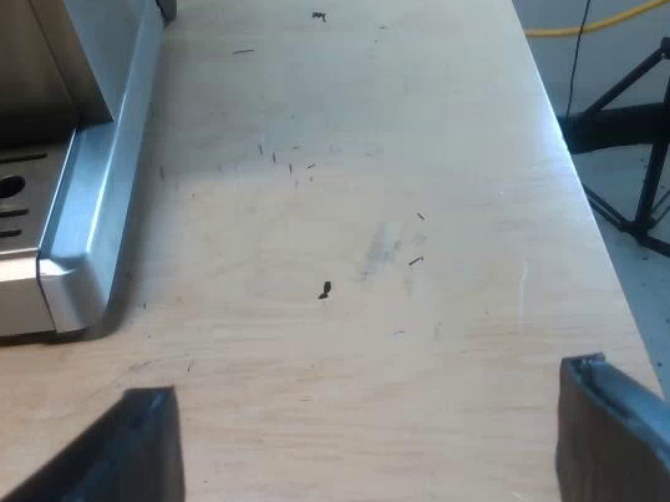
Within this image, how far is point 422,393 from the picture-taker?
0.383 meters

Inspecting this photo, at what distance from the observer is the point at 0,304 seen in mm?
409

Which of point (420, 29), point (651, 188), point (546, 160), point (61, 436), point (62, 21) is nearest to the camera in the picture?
point (61, 436)

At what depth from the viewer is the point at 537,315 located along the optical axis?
407 millimetres

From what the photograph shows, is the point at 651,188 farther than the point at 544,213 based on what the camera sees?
Yes

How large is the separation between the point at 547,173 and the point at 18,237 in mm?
313

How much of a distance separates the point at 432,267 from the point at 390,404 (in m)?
0.094

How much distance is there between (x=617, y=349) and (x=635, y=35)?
113.1cm

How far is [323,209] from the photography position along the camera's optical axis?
48.3cm

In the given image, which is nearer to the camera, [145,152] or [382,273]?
[382,273]

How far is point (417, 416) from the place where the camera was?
1.227 feet

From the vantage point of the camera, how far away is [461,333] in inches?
15.95

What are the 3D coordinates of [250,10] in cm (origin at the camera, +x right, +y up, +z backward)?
(-7.2, 20.6, -65.9)

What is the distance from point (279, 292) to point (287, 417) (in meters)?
0.084

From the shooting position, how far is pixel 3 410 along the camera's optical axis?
407 mm

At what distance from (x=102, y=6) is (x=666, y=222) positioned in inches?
47.22

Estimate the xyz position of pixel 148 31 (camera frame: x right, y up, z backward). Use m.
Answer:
(-0.138, 0.163, -0.574)

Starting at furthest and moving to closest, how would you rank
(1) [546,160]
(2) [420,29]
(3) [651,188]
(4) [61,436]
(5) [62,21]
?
(3) [651,188], (2) [420,29], (1) [546,160], (5) [62,21], (4) [61,436]

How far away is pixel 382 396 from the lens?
384 millimetres

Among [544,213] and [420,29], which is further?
[420,29]

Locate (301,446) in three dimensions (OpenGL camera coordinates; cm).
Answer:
(-1.6, -9.5, -37.1)

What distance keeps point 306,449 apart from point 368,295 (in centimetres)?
9.8

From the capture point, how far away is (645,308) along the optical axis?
1.301 metres
